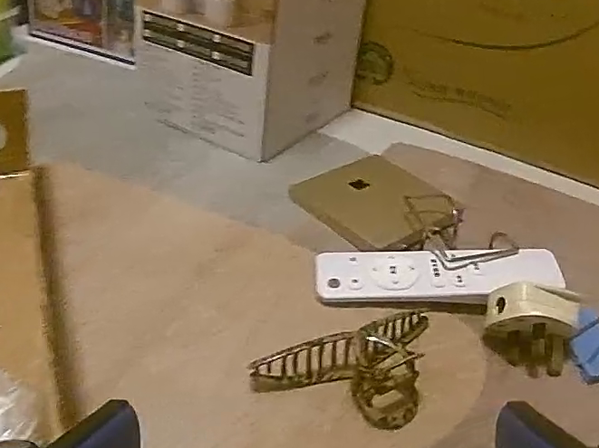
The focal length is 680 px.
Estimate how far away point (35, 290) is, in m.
0.352
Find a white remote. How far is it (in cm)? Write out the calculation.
Position in the image: (415, 275)
Edges: (315, 279), (562, 275)
Size in the image = √((562 − 315)² + (279 − 275)²) = 247 px
Physical size ≈ 14.6 cm
Distance = focal length × physical size ÷ size in the image = 680 × 14.6 ÷ 247 = 40.2 cm
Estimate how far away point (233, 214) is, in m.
0.440
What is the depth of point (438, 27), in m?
0.525
